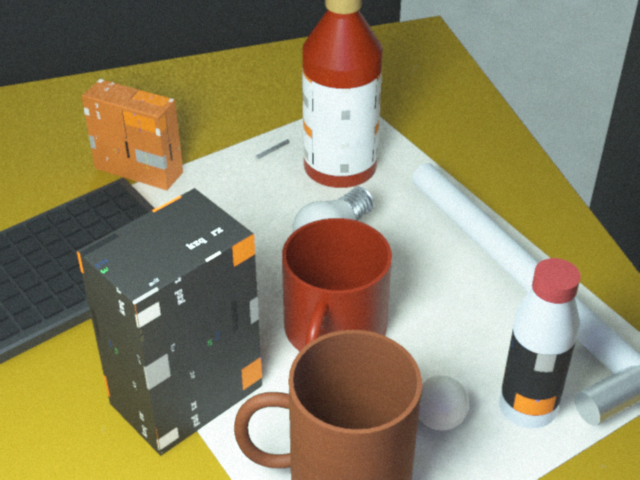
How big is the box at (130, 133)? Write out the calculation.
Real size ≈ 8.7 cm
Edge pixels: (86, 121), (179, 147)
Size in pixels = √((179 - 86)² + (147 - 121)²) = 97 px
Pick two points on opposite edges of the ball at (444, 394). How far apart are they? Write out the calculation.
Real size ≈ 3.8 cm
Edge pixels: (444, 375), (444, 429)
Size in pixels = 429 - 375 = 54 px
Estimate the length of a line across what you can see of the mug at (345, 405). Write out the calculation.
Real size ≈ 11.4 cm
Edge pixels: (242, 405), (419, 405)
Size in pixels = 419 - 242 = 177 px
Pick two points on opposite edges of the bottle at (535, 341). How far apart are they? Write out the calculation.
Real size ≈ 4.3 cm
Edge pixels: (511, 336), (573, 349)
Size in pixels = √((573 - 511)² + (349 - 336)²) = 63 px
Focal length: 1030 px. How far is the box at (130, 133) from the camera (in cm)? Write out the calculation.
Depth = focal length × real size / size in pixels = 1030 × 8.7 / 97 = 92.4 cm
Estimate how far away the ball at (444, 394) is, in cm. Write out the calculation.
Depth = focal length × real size / size in pixels = 1030 × 3.8 / 54 = 72.5 cm
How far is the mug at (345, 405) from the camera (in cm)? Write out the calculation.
Depth = focal length × real size / size in pixels = 1030 × 11.4 / 177 = 66.3 cm
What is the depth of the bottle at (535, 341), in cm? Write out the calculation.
Depth = focal length × real size / size in pixels = 1030 × 4.3 / 63 = 70.3 cm
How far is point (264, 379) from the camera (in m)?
0.787
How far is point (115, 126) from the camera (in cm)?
92.5
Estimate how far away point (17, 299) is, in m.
0.825
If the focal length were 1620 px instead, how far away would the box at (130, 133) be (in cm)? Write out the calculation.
Depth = focal length × real size / size in pixels = 1620 × 8.7 / 97 = 145.3 cm
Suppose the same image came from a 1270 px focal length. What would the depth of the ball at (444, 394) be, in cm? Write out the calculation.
Depth = focal length × real size / size in pixels = 1270 × 3.8 / 54 = 89.4 cm
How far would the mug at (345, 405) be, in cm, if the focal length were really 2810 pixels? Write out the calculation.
Depth = focal length × real size / size in pixels = 2810 × 11.4 / 177 = 181.0 cm
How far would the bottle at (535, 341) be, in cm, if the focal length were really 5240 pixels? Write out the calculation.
Depth = focal length × real size / size in pixels = 5240 × 4.3 / 63 = 357.7 cm
